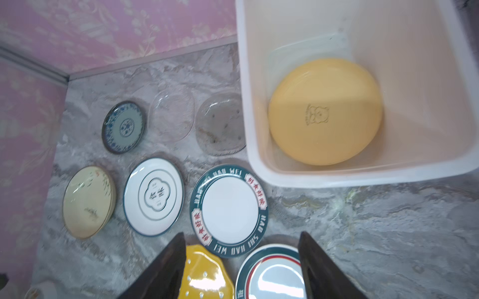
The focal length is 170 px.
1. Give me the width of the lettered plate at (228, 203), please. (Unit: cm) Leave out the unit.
17.8
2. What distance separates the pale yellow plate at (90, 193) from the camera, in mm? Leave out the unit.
488
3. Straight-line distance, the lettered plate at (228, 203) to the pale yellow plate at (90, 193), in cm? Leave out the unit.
42.3
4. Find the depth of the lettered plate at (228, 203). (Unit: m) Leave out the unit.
0.381
